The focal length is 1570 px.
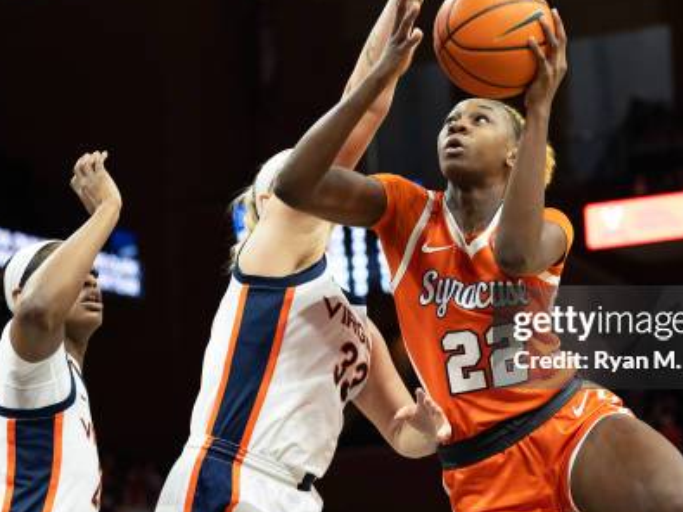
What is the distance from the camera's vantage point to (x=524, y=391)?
4537 millimetres

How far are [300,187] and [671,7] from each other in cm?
1824

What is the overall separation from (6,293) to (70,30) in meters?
17.8

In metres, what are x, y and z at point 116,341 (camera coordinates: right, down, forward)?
(-3.14, 1.20, 22.13)

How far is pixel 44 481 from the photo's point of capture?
4.33m

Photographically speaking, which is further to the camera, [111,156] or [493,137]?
[111,156]

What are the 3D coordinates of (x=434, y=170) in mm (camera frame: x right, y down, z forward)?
(1207, -1106, 20247)

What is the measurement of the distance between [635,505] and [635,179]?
15.7m

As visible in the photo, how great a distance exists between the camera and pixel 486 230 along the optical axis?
4.51 meters

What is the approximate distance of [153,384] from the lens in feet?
71.9

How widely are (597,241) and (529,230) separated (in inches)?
533

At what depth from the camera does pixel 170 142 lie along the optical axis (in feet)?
70.0

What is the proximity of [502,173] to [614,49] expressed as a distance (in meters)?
18.1

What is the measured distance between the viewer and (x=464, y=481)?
4.61 m

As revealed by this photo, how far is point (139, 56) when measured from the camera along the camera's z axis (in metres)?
21.5

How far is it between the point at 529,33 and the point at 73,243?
139 centimetres

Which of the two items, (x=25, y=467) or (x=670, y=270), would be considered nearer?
(x=25, y=467)

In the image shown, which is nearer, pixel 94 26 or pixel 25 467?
pixel 25 467

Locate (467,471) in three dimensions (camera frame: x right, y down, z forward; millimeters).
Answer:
(369, 629, 4595)

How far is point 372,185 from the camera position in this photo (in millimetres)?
4465

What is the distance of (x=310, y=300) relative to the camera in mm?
4240
